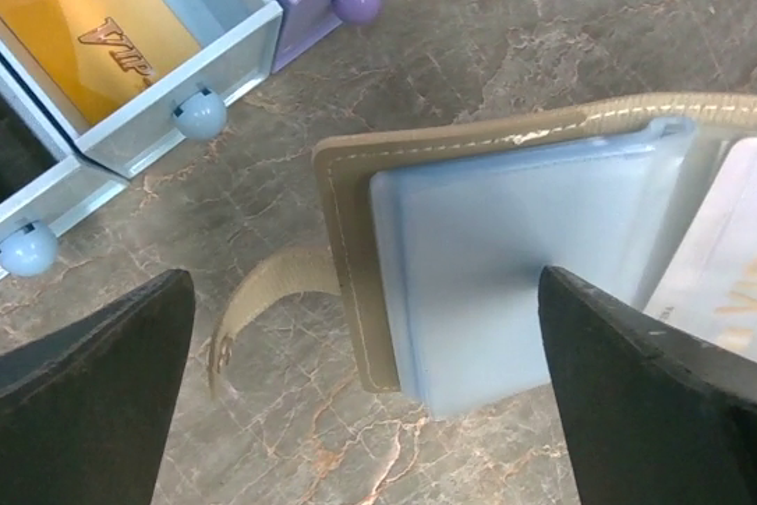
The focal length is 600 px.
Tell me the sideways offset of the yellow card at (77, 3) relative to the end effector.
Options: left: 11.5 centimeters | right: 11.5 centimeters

left: 11.5 centimeters

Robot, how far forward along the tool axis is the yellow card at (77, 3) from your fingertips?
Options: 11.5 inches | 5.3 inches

5.3 inches

